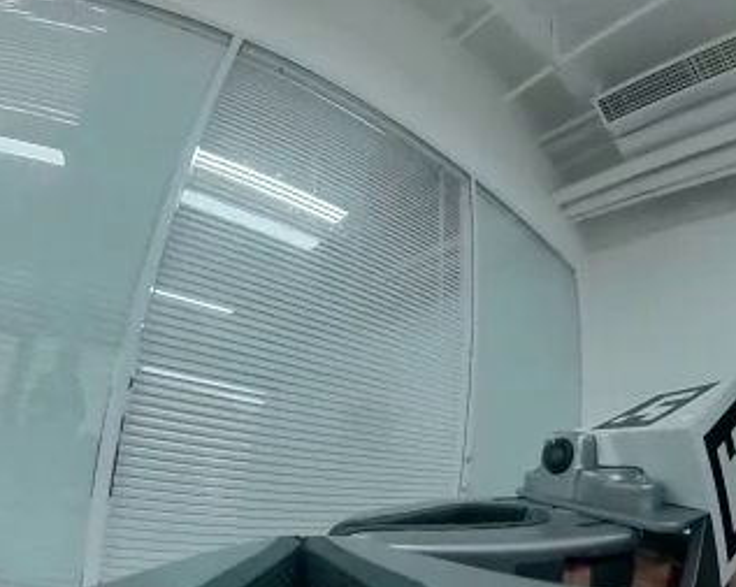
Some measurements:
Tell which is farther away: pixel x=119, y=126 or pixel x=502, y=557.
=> Pixel x=119, y=126.
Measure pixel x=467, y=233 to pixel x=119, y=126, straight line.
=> Approximately 123.5 cm.
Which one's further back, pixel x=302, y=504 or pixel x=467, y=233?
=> Pixel x=467, y=233.
